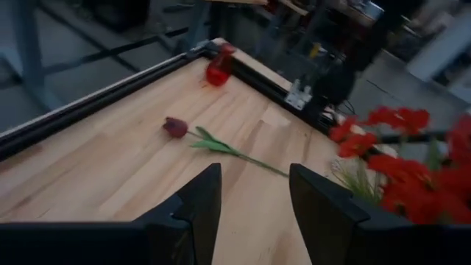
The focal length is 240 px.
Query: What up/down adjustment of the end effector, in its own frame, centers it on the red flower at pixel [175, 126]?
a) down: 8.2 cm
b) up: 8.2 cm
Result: a
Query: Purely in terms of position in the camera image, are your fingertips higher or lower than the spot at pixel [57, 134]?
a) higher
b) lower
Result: b
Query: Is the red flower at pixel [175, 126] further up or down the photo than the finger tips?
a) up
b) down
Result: a
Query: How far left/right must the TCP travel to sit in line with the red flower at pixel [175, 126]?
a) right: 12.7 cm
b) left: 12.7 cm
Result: b
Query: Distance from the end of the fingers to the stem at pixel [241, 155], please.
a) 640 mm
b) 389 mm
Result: b
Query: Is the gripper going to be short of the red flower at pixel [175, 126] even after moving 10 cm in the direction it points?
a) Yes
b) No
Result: a
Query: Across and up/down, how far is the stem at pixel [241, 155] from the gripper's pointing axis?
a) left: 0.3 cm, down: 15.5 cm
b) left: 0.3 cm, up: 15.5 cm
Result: a
